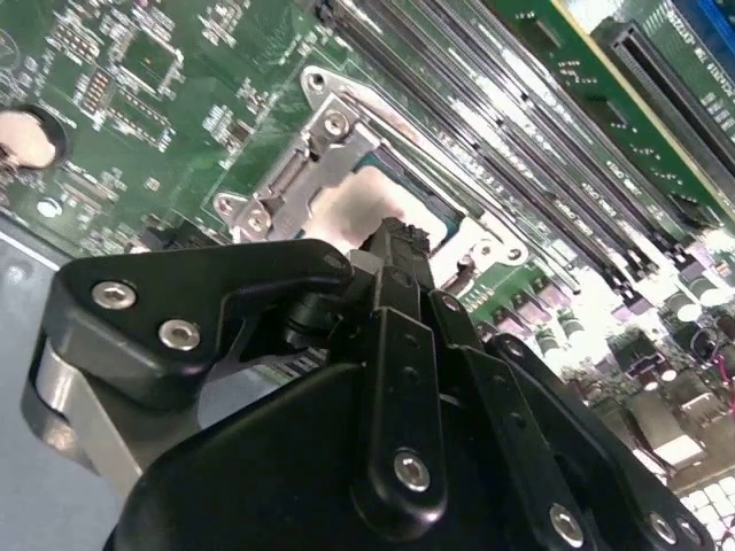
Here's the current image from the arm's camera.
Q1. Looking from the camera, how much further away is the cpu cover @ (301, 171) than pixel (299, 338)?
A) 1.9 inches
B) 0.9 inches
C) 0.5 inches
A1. A

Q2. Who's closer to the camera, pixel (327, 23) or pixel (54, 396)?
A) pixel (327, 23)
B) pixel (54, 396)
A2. B

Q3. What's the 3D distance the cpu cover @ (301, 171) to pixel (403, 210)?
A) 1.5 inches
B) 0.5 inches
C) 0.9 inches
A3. A

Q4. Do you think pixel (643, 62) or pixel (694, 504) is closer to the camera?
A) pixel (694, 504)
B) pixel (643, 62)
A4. B

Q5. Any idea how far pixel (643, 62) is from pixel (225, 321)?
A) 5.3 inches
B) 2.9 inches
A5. A

